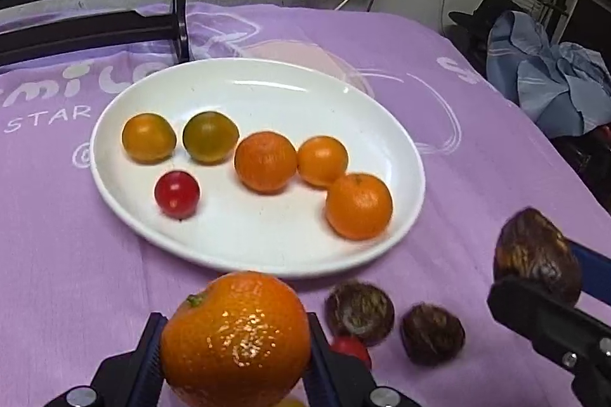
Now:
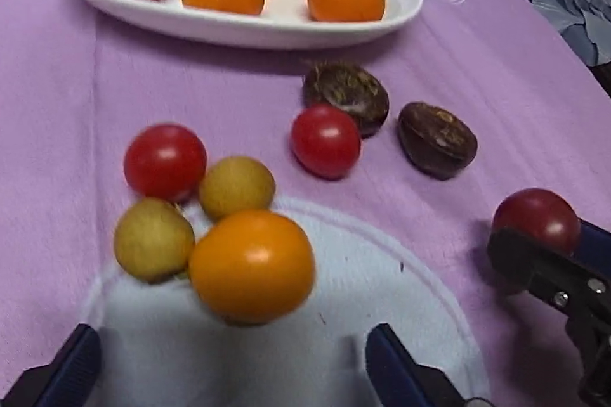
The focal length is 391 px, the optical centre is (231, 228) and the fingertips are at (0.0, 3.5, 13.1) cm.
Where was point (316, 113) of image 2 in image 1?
[338, 347]
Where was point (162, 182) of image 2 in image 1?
out of view
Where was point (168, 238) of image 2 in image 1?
out of view
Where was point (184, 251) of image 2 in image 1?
out of view
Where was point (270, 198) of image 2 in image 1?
out of view
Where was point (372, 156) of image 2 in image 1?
[380, 362]
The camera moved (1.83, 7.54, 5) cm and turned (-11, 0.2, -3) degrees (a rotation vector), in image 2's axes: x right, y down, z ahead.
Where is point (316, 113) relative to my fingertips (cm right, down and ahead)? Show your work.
Match in image 1: (338, 347)
Lens distortion: too large to triangulate
Estimated depth ~ 15.1 cm
Right of the camera ~ 3.4 cm
Down from the camera ~ -4.6 cm
Offset = (right, down, depth) - fingertips = (3.4, -4.6, 15.1) - (0.0, 3.5, 13.1) = (3.4, -8.1, 2.0) cm
Between the fingers? no
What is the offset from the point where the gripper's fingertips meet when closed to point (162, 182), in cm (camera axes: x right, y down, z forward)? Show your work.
Match in image 1: out of view, so can't triangulate
Estimated depth ~ 13.0 cm
Right of the camera = (x - centre x) * depth / focal length = (162 - 231) * 13.0 / 391 = -2.3 cm
Down from the camera = (y - centre y) * depth / focal length = (182 - 228) * 13.0 / 391 = -1.5 cm
Offset = (right, down, depth) - fingertips = (-2.3, -1.5, 13.0) - (0.0, 3.5, 13.1) = (-2.3, -5.0, -0.1) cm
Between the fingers? no
